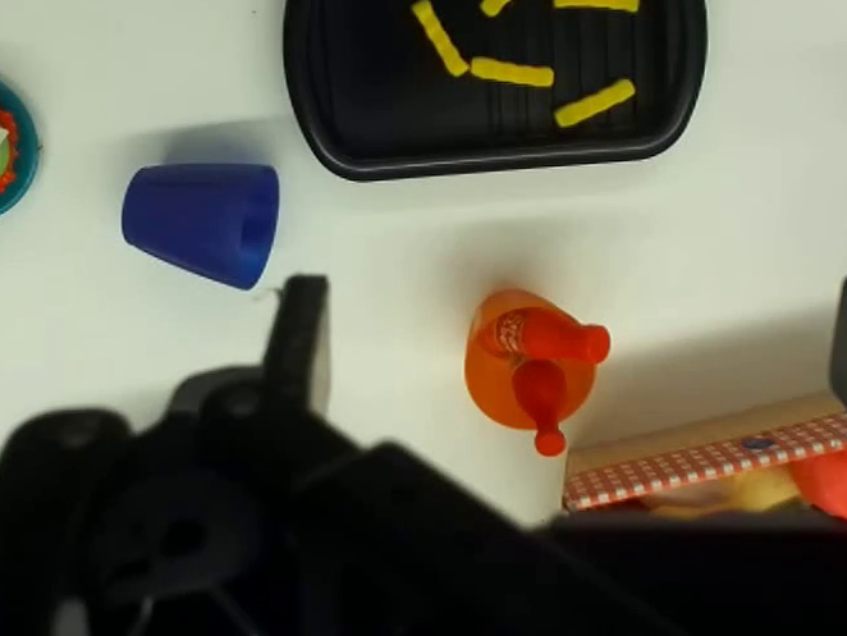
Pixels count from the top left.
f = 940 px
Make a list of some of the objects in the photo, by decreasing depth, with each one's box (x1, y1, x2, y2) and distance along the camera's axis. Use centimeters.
1. yellow toy french fry: [554, 79, 636, 128], 59.3 cm
2. yellow toy french fry: [471, 58, 554, 88], 59.1 cm
3. blue cup: [122, 164, 279, 289], 54.7 cm

